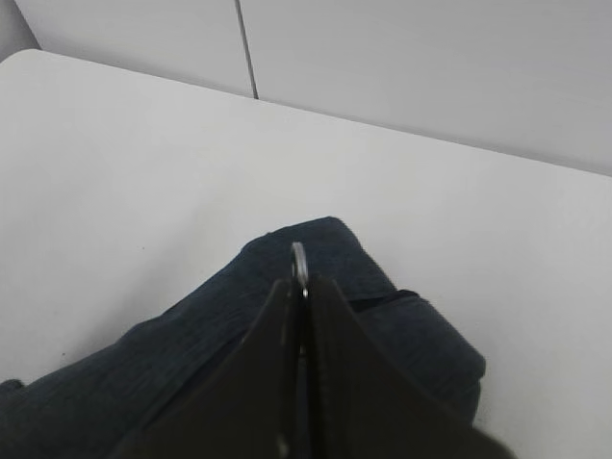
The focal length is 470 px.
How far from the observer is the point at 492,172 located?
18.51 inches

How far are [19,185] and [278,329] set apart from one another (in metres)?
0.572

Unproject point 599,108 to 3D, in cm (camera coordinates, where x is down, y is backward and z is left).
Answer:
(-10.7, -41.5, -25.9)

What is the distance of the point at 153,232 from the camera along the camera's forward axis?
48.3 cm

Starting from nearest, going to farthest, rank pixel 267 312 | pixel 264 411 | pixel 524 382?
pixel 264 411, pixel 267 312, pixel 524 382

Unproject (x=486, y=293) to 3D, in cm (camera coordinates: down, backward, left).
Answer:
(5.2, -38.2, -14.5)

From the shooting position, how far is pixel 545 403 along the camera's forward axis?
0.324 metres

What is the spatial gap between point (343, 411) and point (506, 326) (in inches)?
13.08

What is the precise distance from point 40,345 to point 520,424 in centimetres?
38.4

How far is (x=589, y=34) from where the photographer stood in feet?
1.221

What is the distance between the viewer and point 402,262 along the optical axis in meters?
0.414

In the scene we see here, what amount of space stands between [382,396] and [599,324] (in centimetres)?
35.1

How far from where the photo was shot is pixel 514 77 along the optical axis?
42.7 cm

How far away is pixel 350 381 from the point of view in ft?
0.248

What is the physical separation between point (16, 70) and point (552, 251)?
30.39 inches

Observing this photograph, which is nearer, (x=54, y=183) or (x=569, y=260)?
(x=569, y=260)

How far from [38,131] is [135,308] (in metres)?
0.338

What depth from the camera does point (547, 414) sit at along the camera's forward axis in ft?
1.049

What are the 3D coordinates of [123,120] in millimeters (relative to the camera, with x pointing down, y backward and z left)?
(-141, -612, 236)

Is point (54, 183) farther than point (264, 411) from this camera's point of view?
Yes

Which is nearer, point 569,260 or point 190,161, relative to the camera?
point 569,260

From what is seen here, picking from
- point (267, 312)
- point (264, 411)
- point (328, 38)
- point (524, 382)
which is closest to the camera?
point (264, 411)

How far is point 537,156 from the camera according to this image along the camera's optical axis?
482mm
